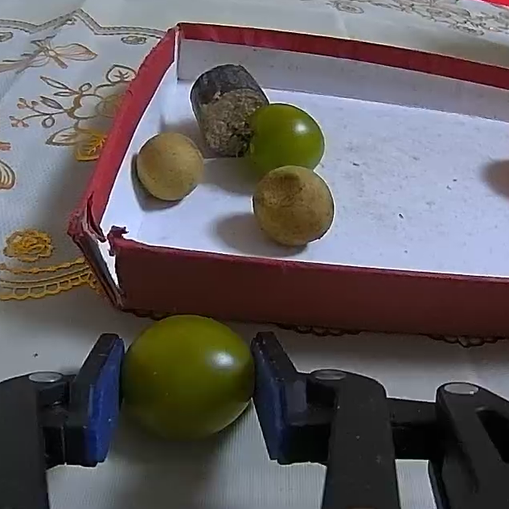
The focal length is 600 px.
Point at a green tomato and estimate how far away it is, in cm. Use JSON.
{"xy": [190, 371], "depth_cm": 13.4}
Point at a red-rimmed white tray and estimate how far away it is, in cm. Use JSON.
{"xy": [440, 240], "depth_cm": 23.6}
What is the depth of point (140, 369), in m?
0.137
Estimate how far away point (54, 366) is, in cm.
17.4
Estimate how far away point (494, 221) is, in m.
0.250
